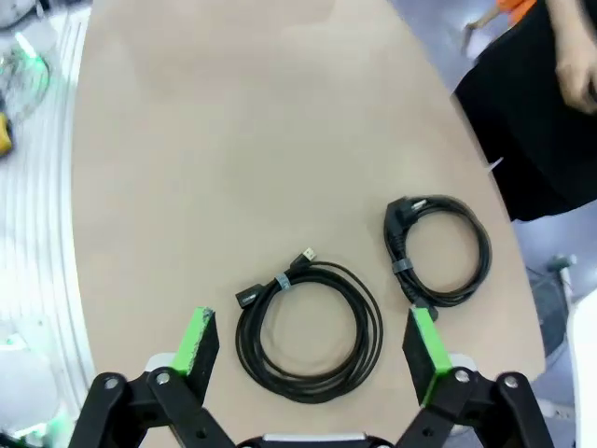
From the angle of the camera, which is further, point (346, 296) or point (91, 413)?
point (346, 296)

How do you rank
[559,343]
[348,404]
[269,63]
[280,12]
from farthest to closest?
[559,343] > [280,12] > [269,63] > [348,404]

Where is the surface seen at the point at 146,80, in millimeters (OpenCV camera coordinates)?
(-231, -227, 436)

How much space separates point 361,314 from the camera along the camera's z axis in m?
0.372

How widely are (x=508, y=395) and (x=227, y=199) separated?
1.206 feet

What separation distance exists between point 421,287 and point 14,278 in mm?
683

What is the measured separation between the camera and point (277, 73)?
18.31 inches

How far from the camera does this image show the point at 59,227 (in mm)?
500

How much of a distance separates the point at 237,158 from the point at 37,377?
490mm

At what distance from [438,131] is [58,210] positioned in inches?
26.37

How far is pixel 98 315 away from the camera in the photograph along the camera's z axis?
1.124 ft

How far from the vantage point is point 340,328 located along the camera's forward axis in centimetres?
37.7

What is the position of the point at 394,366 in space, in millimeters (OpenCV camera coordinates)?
(112, 161, 372)

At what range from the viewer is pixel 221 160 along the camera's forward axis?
0.414 m

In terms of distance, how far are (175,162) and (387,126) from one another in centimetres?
29.8

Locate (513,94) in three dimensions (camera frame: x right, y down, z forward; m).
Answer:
(0.386, -0.248, 0.489)

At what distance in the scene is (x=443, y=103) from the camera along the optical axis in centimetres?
49.3

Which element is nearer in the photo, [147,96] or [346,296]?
[346,296]

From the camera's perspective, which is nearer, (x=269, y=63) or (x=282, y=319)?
(x=282, y=319)

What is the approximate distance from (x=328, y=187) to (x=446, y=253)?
7.06 inches

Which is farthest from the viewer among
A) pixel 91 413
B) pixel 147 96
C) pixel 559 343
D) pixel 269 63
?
pixel 559 343

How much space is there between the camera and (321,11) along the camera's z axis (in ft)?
1.714

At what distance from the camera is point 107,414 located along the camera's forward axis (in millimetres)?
71
